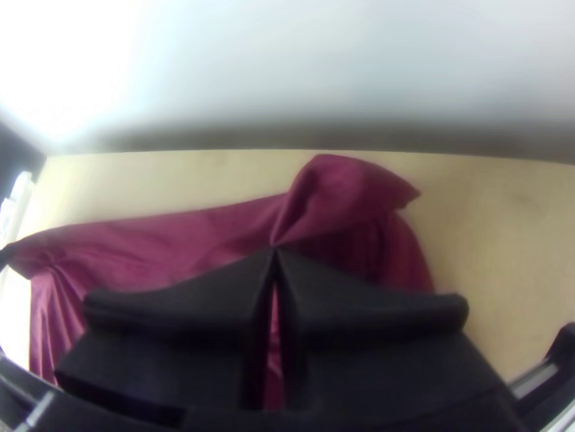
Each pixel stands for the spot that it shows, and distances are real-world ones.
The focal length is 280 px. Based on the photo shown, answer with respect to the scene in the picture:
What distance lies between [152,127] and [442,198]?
0.527 meters

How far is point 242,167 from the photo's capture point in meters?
0.265

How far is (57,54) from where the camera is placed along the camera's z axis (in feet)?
1.009

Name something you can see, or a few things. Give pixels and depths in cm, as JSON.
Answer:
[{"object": "shirt", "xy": [165, 240], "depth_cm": 24.0}]

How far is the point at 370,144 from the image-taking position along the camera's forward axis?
39.1 centimetres

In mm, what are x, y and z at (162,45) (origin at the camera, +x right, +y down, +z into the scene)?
(-167, -223, 286)

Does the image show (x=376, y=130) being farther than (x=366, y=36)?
Yes

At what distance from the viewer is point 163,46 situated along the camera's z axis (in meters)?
0.289

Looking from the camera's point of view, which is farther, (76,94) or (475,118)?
(76,94)

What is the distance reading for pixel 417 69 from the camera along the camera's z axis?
0.245 m

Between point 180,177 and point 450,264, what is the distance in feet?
0.908

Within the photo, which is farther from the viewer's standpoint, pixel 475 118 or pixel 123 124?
pixel 123 124

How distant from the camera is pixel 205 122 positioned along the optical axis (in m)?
0.439

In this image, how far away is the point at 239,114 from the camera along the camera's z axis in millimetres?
399

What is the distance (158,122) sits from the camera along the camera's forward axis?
469 millimetres

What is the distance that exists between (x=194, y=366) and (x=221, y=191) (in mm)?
233

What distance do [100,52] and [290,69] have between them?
0.315 metres

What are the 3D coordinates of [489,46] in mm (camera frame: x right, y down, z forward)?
(210, -162, 180)
